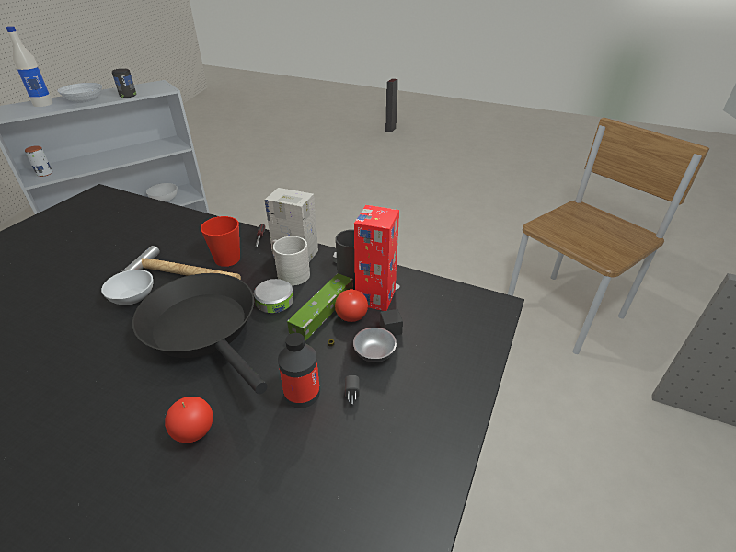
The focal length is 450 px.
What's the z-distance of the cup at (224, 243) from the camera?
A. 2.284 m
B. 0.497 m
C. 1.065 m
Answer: C
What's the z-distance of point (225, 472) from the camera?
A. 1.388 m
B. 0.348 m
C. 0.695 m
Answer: C
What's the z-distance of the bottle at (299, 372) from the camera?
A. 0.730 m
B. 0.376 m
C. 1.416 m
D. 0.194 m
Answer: A
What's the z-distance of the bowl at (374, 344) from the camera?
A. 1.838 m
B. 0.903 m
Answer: B
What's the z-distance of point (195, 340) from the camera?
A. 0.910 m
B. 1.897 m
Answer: A
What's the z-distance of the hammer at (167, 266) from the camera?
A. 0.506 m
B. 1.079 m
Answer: B
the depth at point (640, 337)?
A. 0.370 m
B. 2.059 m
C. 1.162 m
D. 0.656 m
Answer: B
